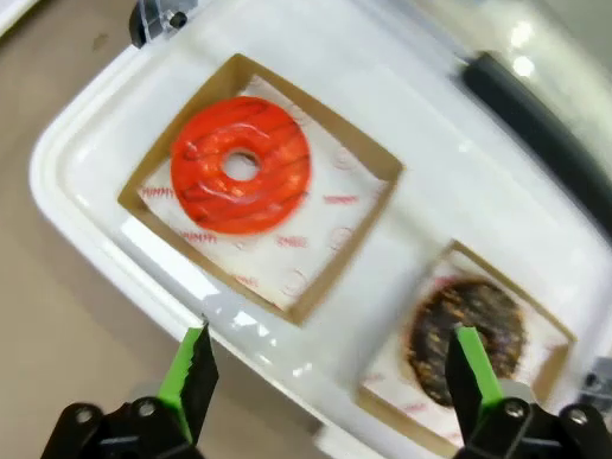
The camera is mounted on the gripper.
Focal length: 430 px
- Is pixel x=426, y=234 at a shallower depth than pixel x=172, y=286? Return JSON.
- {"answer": false}
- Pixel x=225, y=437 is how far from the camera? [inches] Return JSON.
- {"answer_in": 10.7}
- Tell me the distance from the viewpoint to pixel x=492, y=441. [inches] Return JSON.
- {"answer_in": 3.0}
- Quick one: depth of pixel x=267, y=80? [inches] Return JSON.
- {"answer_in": 11.0}
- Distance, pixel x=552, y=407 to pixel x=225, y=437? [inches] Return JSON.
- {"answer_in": 9.8}
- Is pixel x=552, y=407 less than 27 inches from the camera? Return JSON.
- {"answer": true}
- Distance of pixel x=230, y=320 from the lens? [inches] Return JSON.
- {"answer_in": 10.7}
